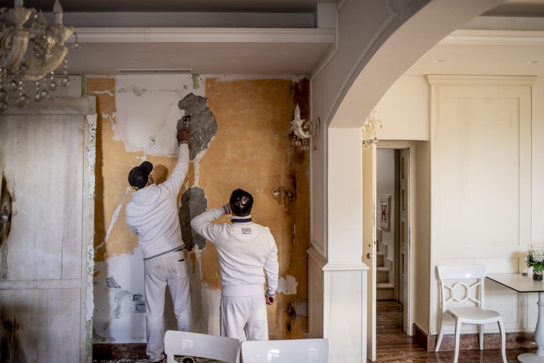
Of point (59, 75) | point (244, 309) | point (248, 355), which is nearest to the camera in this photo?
point (248, 355)

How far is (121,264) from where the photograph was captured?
418 centimetres

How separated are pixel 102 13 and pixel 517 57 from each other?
3.43 m

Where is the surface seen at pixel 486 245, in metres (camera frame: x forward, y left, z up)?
(4.39, -2.23, -0.66)

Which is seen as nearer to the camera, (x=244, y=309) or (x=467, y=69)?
(x=244, y=309)

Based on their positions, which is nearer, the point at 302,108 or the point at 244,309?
the point at 244,309

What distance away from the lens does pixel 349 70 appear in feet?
9.18

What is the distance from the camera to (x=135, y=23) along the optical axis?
3.32 m

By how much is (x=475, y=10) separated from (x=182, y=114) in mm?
3004

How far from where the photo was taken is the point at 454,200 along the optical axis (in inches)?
173

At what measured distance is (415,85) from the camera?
4.38 meters

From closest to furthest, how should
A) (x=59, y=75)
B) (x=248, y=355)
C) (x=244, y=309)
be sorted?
(x=248, y=355) < (x=244, y=309) < (x=59, y=75)

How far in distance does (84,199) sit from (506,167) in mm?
4296

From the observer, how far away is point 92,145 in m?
4.11

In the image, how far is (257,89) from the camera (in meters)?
4.26

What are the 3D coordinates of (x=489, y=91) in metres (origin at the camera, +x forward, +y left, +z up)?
(4.39, -2.26, 0.94)

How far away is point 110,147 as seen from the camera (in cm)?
418

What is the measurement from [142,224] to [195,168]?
817 mm

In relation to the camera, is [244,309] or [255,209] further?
[255,209]

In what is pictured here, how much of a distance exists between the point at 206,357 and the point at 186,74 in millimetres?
2765

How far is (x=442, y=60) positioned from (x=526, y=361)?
9.79 ft

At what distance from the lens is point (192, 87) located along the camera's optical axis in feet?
13.8

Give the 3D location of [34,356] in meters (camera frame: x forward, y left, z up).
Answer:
(4.04, 2.26, -1.67)
